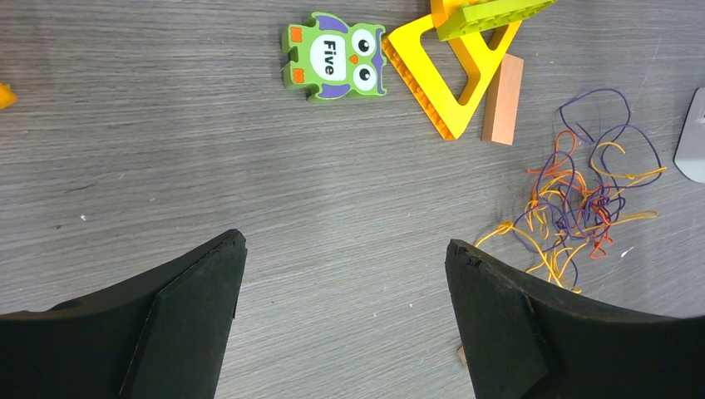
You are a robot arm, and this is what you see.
If the photo were rotated 180 degrees, which side of the small wooden block at (503, 91) would the owl block at (336, 62) be on, right or left? Format: JSON
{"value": "right"}
Going left to right through the image, is the small wooden block at (503, 91) the first of the small wooden block at (503, 91) and the owl block at (336, 62) you would count? Format: JSON
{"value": "no"}
